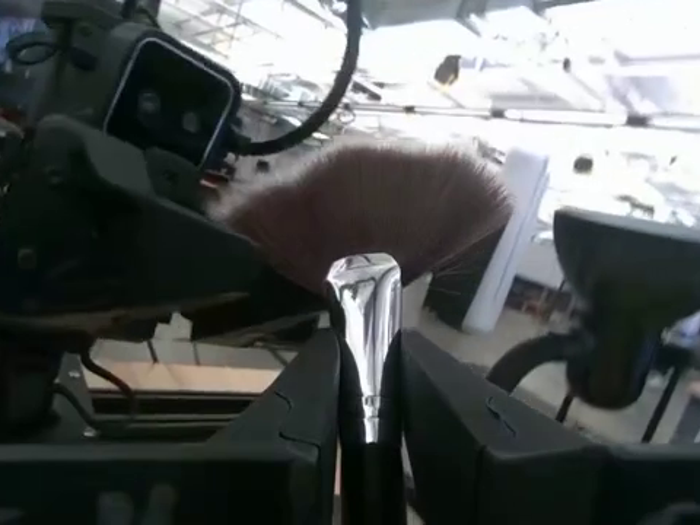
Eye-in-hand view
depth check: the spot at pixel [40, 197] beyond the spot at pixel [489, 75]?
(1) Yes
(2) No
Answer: 2
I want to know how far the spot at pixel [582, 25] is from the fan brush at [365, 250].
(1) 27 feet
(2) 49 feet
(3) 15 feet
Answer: 3
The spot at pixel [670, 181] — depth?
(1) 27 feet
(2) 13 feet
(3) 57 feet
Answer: 2
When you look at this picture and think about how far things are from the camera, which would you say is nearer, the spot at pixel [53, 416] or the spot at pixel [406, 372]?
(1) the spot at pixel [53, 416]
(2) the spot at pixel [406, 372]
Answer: 2
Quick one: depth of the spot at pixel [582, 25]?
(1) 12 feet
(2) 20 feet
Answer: 1
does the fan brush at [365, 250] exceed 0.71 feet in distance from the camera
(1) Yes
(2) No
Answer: 2
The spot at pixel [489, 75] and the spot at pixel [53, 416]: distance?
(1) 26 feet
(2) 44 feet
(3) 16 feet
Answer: 3
